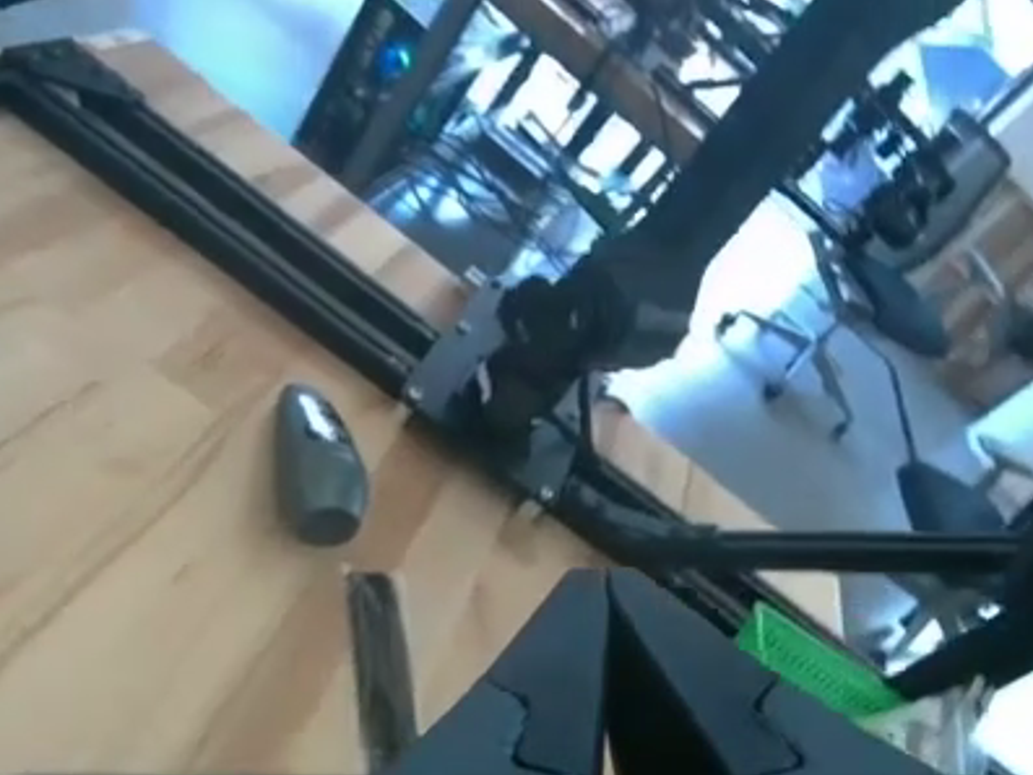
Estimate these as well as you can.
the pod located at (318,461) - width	4.8 centimetres
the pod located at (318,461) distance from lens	43.7 centimetres
